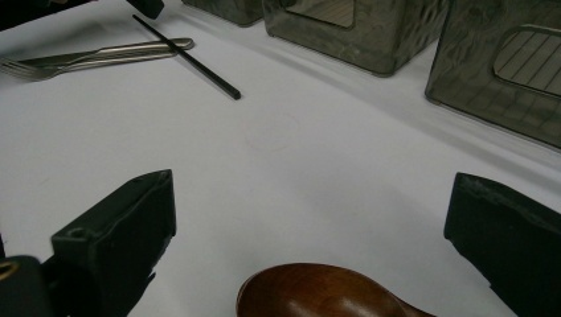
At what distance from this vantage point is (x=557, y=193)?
0.470ft

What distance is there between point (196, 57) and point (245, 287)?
246 mm

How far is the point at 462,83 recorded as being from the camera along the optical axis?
18.2 cm

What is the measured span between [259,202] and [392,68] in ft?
0.490

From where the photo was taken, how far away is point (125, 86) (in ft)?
0.902

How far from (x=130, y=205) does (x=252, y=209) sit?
0.338 ft

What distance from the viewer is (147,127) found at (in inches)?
8.96

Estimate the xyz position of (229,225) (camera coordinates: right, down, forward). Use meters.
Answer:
(-0.028, 0.037, 0.159)

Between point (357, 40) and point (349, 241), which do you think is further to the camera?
point (357, 40)

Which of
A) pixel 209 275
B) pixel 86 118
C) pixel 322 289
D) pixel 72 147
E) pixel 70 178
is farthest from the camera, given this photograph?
pixel 86 118

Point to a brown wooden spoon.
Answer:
(318, 293)

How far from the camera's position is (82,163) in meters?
0.211

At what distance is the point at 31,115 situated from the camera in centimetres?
26.4

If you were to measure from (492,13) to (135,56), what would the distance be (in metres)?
0.311

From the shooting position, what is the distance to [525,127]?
169 mm

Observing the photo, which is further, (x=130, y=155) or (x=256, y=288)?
(x=130, y=155)

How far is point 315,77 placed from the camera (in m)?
0.240

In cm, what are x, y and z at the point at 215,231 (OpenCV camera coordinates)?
(-3.6, 4.0, 15.7)
